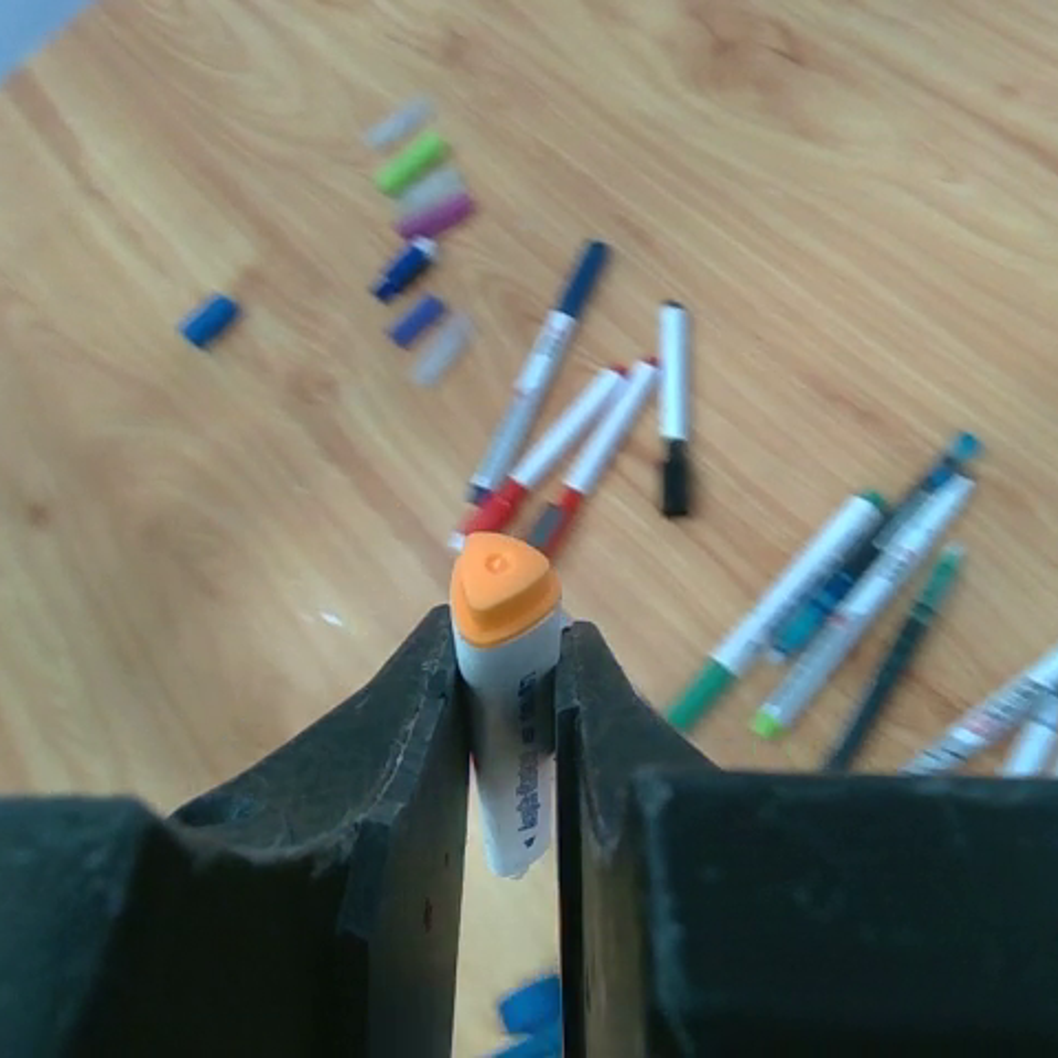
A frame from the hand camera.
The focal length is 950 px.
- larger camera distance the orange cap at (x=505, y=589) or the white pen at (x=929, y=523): The white pen
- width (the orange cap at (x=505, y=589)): 13mm
